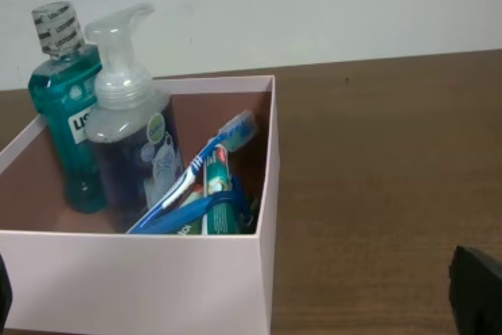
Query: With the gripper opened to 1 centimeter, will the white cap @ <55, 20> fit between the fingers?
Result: No
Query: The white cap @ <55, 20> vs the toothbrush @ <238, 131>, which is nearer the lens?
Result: white cap
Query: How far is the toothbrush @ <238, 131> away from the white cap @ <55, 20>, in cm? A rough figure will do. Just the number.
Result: 17
